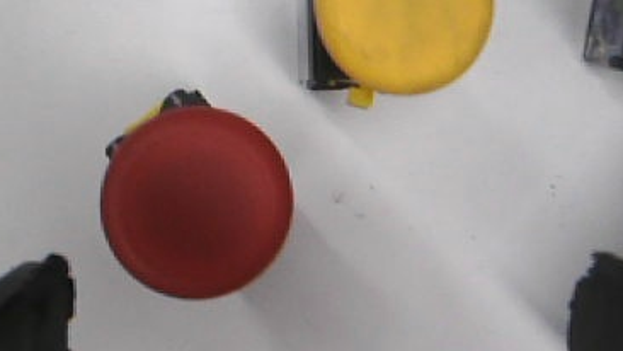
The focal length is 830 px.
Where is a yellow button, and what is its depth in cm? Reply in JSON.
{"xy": [404, 0], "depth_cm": 17.2}
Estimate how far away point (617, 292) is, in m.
0.105
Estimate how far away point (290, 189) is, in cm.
17.1
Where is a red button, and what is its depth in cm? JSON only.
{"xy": [194, 200], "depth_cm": 16.6}
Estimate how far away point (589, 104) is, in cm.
25.7
